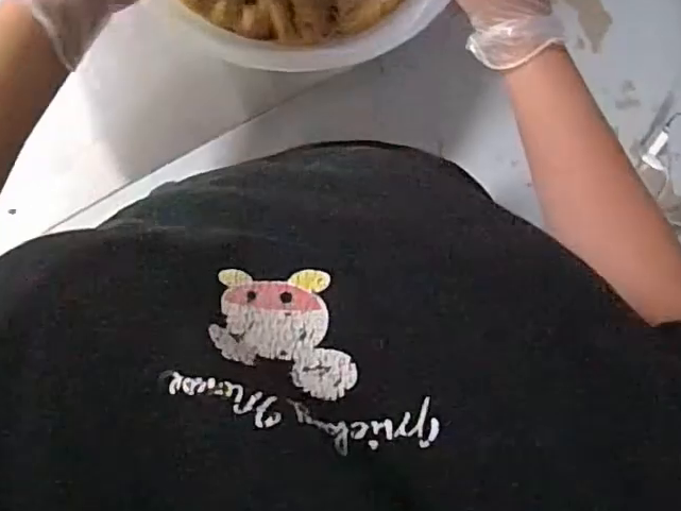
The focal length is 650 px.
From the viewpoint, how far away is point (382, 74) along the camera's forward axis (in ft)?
3.861

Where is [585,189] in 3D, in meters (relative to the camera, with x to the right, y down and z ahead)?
(0.140, -0.036, 0.351)

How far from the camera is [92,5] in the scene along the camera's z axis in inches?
11.76

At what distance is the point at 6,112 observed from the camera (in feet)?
0.917

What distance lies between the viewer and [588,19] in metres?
1.325

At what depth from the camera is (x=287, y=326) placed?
7.73 inches

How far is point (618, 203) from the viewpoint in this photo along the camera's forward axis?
13.81 inches

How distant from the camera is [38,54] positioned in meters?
0.284

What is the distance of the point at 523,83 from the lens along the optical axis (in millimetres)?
367

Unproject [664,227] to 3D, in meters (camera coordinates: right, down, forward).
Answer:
(0.196, -0.016, 0.357)

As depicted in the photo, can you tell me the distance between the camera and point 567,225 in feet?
1.160
